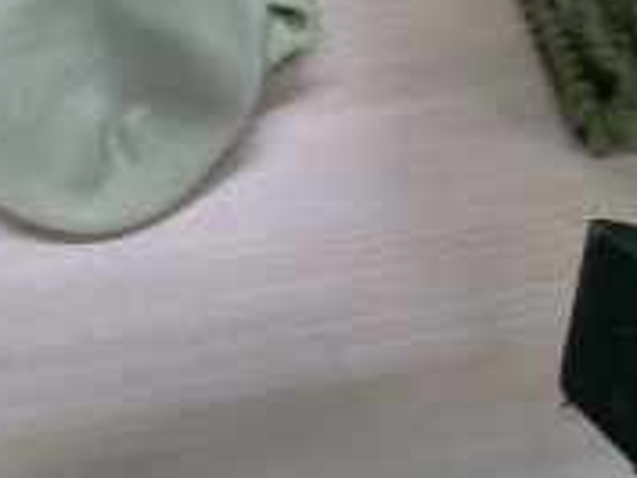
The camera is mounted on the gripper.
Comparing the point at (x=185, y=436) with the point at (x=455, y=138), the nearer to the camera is the point at (x=185, y=436).
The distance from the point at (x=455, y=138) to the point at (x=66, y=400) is 3.5 inches.
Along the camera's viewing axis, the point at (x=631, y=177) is 6.3 inches out.
